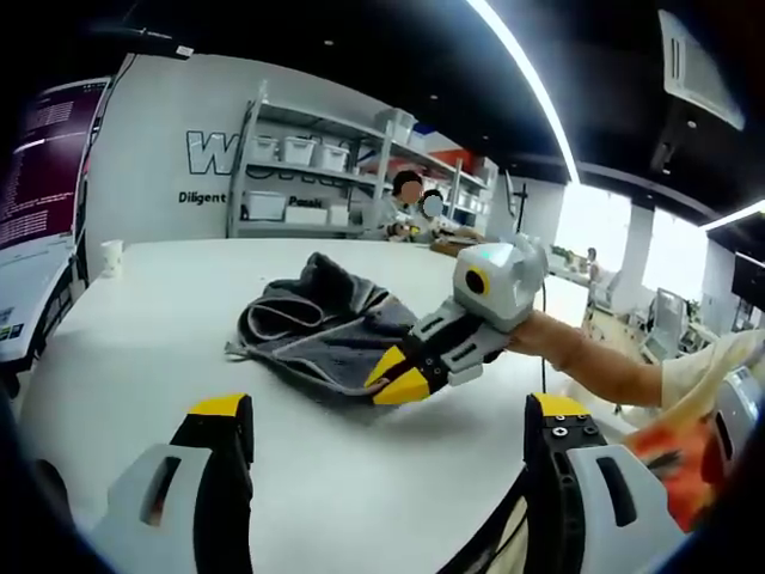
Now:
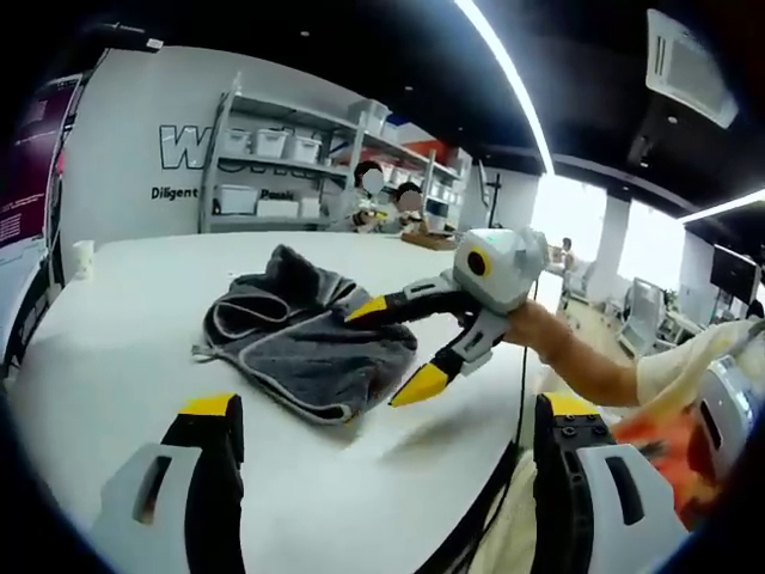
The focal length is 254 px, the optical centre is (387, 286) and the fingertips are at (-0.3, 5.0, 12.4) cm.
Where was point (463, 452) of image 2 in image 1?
[483, 460]
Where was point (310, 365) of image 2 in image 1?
[342, 368]
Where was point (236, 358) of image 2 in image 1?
[270, 358]
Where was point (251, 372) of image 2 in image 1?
[285, 373]
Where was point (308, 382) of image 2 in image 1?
[341, 383]
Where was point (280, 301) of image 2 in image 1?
[314, 306]
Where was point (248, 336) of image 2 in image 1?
[281, 338]
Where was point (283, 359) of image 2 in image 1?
[317, 361]
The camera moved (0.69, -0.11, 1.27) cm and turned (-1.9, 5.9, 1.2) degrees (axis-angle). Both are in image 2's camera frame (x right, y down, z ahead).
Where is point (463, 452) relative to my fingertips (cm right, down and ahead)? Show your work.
Match in image 1: (483, 460)
Lens distortion: too large to triangulate
Depth by eye ≈ 19.3 cm
Right of the camera ≈ 7.1 cm
Down from the camera ≈ 15.6 cm
Offset = (right, down, depth) − fingertips = (7.1, 15.6, 19.3) − (-0.3, 5.0, 12.4) = (7.4, 10.6, 6.9) cm
Between the fingers? no
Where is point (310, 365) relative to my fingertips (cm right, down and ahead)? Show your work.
Match in image 1: (342, 368)
Lens distortion: small
With the camera's turn undone = (342, 368) rotated by (1.9, -5.9, -1.2) degrees = (317, 362)
Shift in x = 317 − 310 = 7 px, too small to triangulate
Depth by eye ≈ 25.2 cm
Right of the camera ≈ -8.2 cm
Down from the camera ≈ 8.4 cm
Offset = (right, down, depth) − fingertips = (-8.2, 8.4, 25.2) − (-0.3, 5.0, 12.4) = (-7.9, 3.4, 12.8) cm
Between the fingers? no
